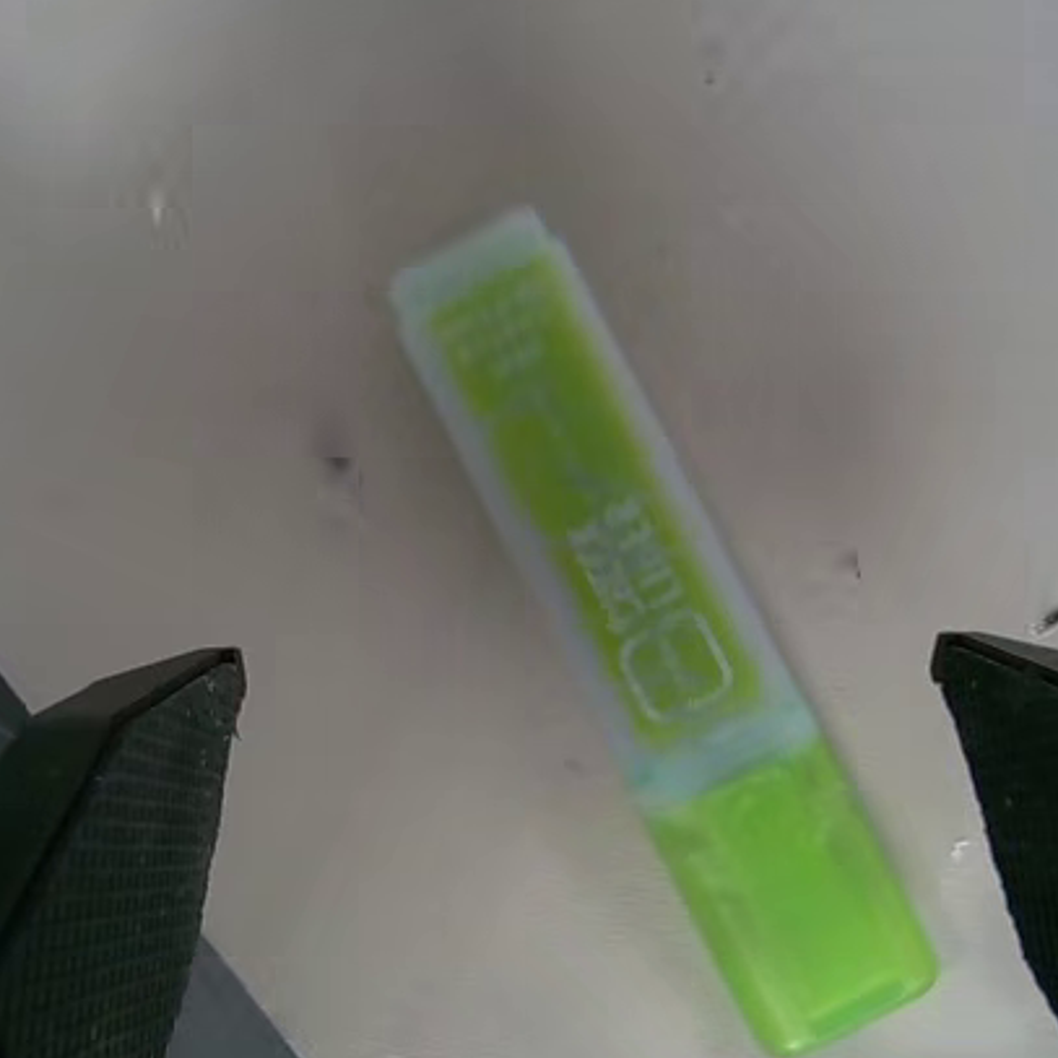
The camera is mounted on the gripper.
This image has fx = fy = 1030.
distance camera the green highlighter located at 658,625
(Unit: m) ~0.14 meters
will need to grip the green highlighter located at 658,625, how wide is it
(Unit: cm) ~2 centimeters
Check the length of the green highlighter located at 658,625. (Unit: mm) ~116 millimeters
